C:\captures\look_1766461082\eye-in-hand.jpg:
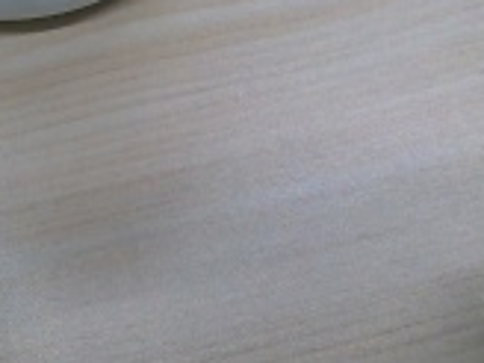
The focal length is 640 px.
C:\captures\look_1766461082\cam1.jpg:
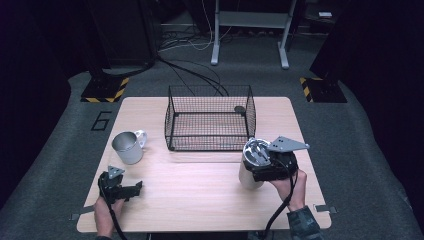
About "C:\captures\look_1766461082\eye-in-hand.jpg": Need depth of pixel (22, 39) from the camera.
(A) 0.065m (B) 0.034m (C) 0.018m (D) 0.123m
(D)
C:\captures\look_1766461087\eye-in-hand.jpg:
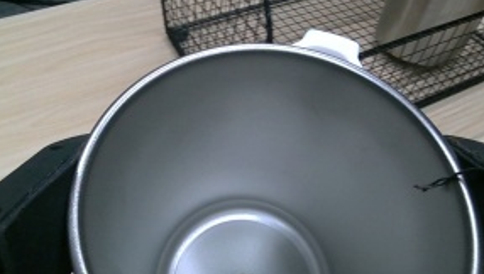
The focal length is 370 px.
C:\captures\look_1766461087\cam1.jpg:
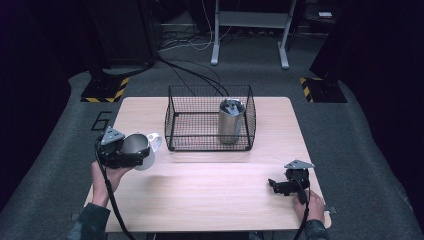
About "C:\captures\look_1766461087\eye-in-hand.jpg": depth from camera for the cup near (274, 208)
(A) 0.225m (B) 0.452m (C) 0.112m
(C)
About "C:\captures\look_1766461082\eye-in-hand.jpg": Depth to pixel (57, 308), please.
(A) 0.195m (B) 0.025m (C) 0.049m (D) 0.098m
(D)
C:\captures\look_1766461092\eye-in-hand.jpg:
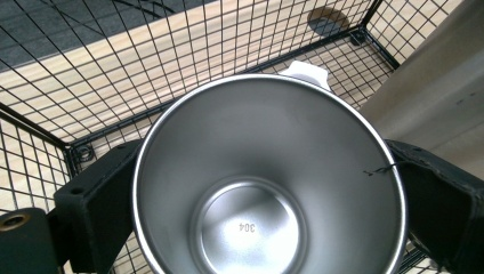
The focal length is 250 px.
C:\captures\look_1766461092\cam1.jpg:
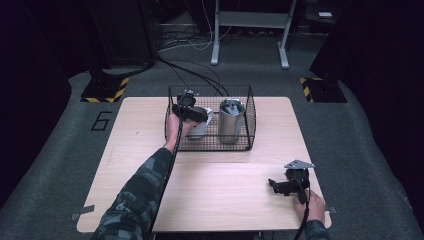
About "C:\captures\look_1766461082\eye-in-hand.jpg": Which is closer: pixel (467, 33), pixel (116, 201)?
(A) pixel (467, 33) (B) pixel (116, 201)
(B)
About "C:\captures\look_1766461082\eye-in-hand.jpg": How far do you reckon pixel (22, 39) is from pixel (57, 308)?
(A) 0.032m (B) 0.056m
(B)
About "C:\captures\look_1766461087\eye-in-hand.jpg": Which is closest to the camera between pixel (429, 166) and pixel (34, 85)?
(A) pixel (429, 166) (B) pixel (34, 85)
(A)
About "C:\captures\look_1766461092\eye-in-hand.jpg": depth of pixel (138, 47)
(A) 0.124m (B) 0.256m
(B)
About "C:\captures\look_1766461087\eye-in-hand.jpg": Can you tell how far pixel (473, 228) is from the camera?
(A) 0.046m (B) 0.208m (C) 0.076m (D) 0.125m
(C)
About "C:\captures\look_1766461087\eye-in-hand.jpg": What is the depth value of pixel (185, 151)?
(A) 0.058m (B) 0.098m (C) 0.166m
(B)
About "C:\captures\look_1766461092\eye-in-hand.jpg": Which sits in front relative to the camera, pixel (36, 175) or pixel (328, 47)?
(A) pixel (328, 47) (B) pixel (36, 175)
(B)
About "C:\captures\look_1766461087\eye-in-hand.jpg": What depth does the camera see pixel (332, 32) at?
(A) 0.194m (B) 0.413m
(B)
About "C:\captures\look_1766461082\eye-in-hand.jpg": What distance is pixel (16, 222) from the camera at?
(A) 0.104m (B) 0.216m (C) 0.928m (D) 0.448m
(A)
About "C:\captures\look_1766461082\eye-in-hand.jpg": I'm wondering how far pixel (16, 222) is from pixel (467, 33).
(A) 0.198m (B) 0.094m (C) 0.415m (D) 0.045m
(B)
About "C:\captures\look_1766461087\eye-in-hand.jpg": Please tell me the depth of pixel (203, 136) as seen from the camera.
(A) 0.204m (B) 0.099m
(B)
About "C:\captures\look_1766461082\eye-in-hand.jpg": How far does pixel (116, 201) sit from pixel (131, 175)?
0.006m.
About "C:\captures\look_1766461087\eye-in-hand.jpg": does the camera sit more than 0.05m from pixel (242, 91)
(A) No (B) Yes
(B)
